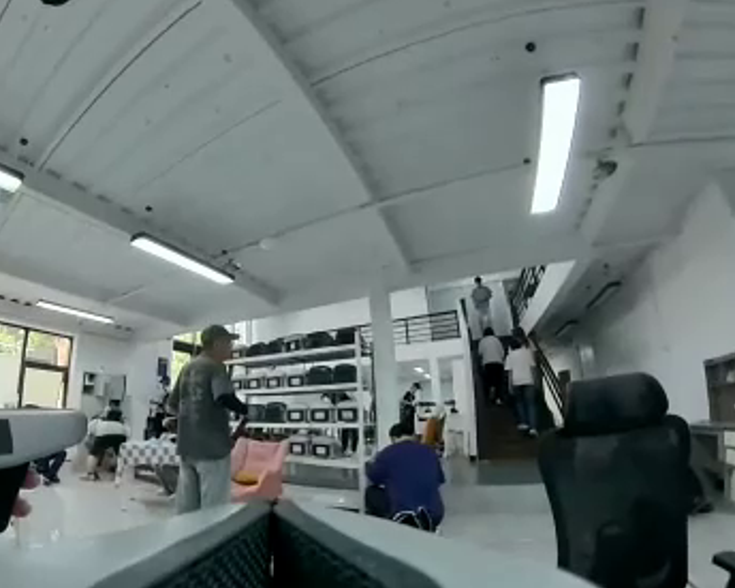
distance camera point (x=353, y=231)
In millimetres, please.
3141 millimetres from the camera.
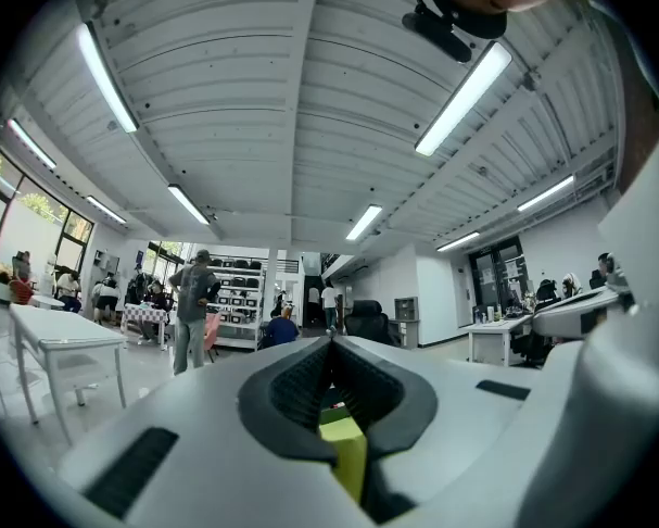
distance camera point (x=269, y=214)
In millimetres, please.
2818 millimetres from the camera.
